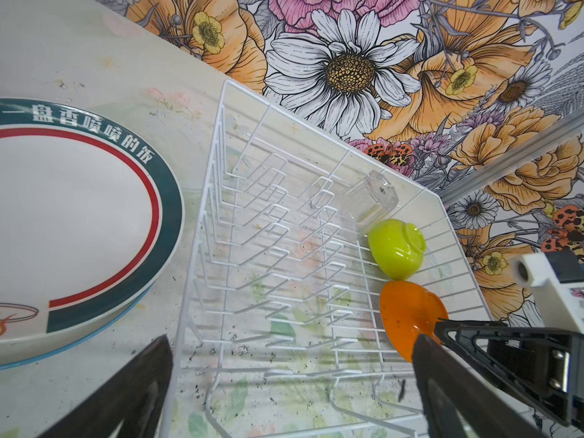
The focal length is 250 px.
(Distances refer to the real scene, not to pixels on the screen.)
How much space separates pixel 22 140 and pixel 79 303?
15.1 centimetres

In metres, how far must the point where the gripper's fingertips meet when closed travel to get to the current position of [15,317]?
0.196

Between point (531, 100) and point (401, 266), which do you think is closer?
point (401, 266)

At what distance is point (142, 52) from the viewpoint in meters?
0.394

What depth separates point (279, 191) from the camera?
0.420m

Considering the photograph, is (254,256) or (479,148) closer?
(254,256)

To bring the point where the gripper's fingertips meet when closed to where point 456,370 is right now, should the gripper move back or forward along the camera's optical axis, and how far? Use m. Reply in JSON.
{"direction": "back", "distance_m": 0.019}

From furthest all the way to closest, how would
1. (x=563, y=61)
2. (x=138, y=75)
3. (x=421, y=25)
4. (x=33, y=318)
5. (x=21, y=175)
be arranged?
(x=563, y=61), (x=421, y=25), (x=138, y=75), (x=21, y=175), (x=33, y=318)

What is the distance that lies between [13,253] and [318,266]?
0.327 meters

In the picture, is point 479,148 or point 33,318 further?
point 479,148

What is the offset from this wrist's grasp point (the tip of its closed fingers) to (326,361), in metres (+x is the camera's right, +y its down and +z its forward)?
(0.044, 0.125, 0.228)

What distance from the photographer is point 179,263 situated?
280 mm

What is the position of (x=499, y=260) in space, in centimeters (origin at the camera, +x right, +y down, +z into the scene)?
(59.7, 10.9, 70.4)

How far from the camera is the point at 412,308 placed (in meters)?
0.358

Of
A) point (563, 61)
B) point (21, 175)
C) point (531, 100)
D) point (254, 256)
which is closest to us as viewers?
point (21, 175)

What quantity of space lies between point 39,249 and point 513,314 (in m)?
0.936

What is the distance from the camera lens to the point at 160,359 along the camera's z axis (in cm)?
8.7

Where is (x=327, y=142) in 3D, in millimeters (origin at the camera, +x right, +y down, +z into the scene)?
(85, -174, 586)

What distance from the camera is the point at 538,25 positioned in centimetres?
45.6

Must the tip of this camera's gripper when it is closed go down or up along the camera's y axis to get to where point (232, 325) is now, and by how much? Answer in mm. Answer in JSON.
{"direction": "down", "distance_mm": 64}

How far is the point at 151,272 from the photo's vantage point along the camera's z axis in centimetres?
21.8

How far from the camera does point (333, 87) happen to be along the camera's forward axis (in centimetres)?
54.0

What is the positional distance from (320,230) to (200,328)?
23.8 centimetres

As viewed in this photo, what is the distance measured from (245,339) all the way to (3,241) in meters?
0.222

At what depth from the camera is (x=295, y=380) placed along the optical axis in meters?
0.292

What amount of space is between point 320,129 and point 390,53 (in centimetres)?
20.3

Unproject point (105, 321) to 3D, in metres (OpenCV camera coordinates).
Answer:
(-0.151, 0.078, 0.204)
